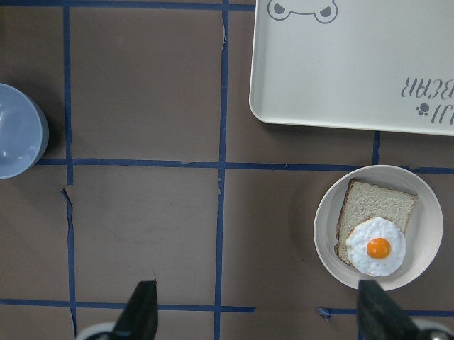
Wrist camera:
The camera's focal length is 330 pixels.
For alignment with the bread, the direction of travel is right.
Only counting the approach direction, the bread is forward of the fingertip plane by 13 in.
